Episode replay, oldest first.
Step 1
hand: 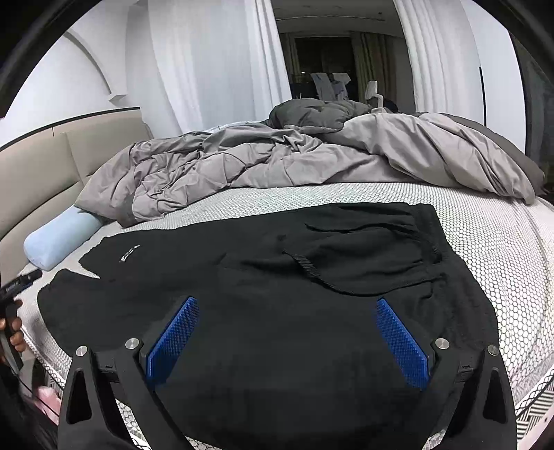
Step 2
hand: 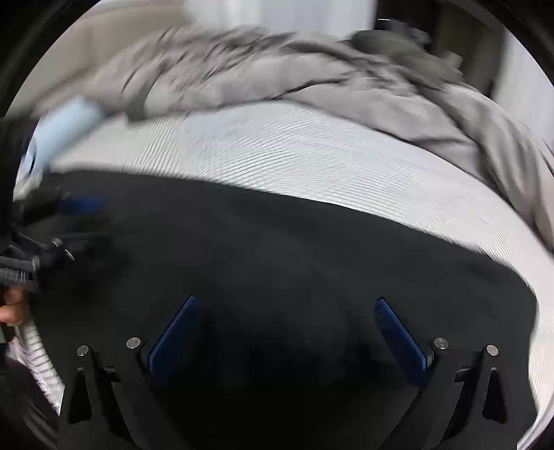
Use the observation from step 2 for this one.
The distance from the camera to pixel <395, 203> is 26.1 centimeters.
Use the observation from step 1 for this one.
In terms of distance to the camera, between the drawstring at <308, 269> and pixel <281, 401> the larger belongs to the drawstring at <308, 269>.
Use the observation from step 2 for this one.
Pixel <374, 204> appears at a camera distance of 25.4 centimeters.
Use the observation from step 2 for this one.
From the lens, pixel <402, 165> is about 33.6 centimeters away.
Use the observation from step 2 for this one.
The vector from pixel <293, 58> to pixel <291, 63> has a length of 2.1 centimeters.
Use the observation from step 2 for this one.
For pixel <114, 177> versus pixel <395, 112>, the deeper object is pixel <395, 112>.
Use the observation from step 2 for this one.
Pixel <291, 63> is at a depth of 44.3 centimeters.
